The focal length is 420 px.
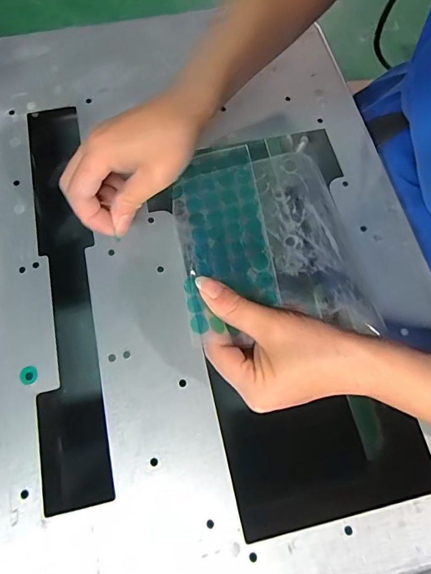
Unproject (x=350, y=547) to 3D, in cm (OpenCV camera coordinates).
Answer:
(7.8, 14.8, 29.3)

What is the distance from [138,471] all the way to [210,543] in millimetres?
58

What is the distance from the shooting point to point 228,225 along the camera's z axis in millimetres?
302

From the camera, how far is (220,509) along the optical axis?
0.956 feet

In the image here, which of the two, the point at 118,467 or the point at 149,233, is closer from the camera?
the point at 118,467

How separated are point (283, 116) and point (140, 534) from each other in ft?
1.062

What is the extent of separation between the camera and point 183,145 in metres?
0.258

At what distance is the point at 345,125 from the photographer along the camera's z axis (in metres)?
0.356

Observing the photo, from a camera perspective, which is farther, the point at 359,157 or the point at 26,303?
the point at 359,157

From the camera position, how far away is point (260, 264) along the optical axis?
29.0 cm

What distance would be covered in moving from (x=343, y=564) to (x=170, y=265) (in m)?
0.208

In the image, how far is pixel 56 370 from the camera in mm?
296

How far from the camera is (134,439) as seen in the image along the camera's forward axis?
0.961ft

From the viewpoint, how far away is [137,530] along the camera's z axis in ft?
0.935

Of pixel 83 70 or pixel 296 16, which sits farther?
pixel 83 70

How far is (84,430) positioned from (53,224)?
0.209 meters

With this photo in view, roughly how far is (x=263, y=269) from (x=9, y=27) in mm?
1521

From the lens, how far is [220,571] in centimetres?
28.6

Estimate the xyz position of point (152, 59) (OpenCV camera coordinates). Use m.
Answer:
(-0.058, -0.211, 0.353)

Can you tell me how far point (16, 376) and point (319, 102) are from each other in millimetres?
328

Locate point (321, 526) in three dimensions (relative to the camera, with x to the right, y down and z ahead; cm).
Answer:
(6.2, 13.9, 29.6)
